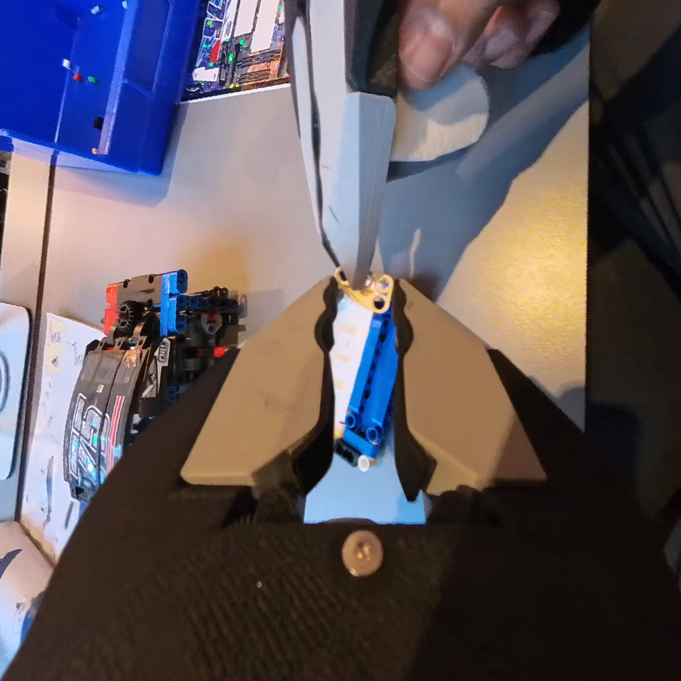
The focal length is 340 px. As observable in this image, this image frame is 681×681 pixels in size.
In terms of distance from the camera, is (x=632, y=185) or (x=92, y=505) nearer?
(x=92, y=505)

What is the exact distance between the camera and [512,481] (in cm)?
6.3

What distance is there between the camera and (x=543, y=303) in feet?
0.475

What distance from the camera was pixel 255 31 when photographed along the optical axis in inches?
9.81

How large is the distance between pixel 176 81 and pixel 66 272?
0.265 m

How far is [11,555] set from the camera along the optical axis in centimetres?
40.0

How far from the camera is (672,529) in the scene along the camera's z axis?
0.242m

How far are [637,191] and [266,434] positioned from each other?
1.041 ft

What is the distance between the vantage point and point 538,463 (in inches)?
2.56

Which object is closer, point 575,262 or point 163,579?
point 163,579

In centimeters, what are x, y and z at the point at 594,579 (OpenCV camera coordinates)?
(3.8, 3.5, 5.0)

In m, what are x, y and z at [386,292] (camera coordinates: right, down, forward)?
(0.020, -0.021, 0.139)

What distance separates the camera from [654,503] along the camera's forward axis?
0.920 ft

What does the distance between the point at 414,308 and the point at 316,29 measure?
0.092 meters

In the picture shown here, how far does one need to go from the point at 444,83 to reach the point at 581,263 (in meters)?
0.092

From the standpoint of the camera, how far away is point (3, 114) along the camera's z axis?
412mm

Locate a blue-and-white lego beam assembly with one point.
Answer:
[367,365]
